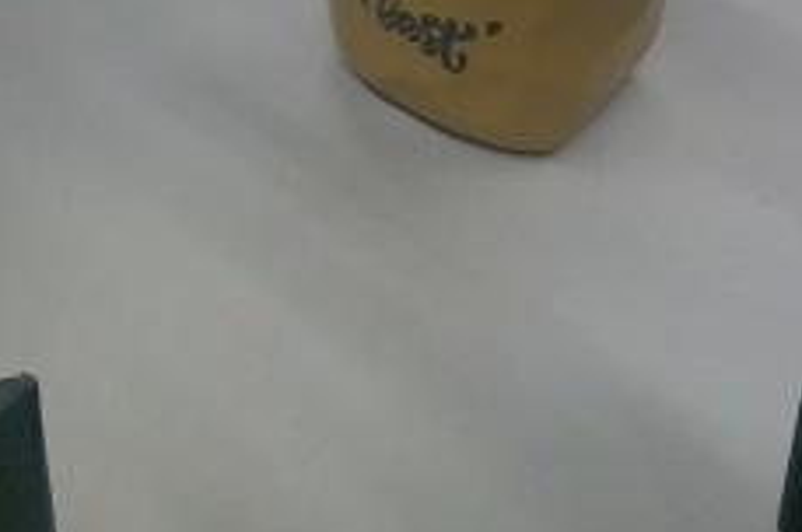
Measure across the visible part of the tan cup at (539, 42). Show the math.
Actual size ≈ 7.6 cm
Edges: (341, 42), (649, 42)
Size in the image = 649 − 341 = 308 px
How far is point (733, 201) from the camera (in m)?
0.183
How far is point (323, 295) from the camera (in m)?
0.178
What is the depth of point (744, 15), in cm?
21.6
